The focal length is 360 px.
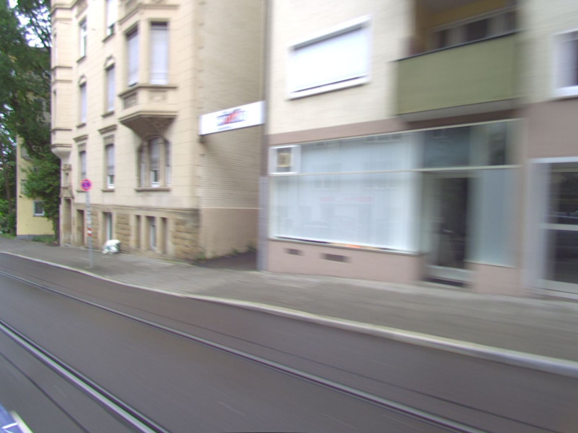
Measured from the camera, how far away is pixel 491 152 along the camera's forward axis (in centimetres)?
738

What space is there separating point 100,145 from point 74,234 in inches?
236

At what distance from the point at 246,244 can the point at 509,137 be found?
361 inches

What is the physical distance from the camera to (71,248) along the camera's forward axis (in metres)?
20.5

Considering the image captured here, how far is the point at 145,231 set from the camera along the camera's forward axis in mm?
14340

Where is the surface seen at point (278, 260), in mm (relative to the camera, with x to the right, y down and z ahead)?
(-302, 1139, 9654)

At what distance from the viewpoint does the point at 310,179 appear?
927 centimetres

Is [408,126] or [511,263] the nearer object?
[511,263]

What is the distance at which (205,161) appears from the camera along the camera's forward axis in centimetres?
1253

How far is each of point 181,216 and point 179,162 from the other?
6.14 feet

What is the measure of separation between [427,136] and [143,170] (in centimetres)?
1151

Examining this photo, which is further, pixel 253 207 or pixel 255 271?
pixel 253 207

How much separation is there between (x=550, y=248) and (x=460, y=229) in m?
4.80

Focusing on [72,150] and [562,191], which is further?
[72,150]

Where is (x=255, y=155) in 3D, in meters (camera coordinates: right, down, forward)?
(-1.37, -2.39, 14.49)

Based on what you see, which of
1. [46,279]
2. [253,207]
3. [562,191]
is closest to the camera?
[562,191]

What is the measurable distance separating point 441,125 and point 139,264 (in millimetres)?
10326

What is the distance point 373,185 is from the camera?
8217mm

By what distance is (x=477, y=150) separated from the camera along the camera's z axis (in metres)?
6.89

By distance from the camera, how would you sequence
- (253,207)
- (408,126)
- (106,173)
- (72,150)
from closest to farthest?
1. (408,126)
2. (253,207)
3. (106,173)
4. (72,150)

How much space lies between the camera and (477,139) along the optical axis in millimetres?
6937

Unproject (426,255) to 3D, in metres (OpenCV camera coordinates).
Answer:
(2.97, 0.82, 8.03)

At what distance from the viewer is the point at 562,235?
20.7 feet
